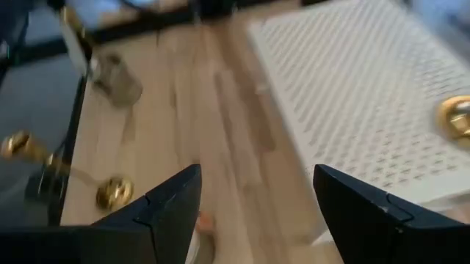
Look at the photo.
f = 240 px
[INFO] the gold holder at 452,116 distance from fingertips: 25 centimetres
